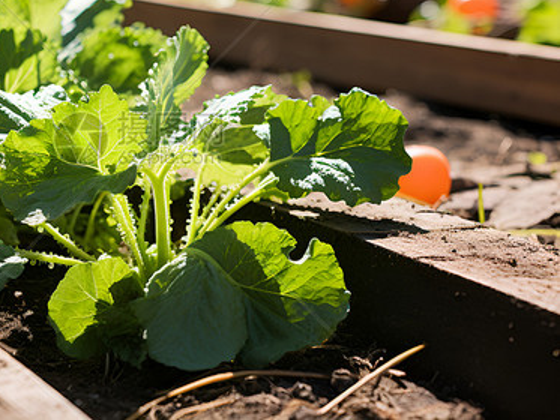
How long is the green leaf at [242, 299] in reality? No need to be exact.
0.14 m.

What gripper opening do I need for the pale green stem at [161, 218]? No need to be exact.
Maybe 0.01 m.

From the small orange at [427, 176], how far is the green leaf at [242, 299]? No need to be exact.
Close to 0.36 m.

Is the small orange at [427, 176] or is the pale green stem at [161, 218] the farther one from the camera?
The small orange, I'd say.

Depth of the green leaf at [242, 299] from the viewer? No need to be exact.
1.04 m or so.

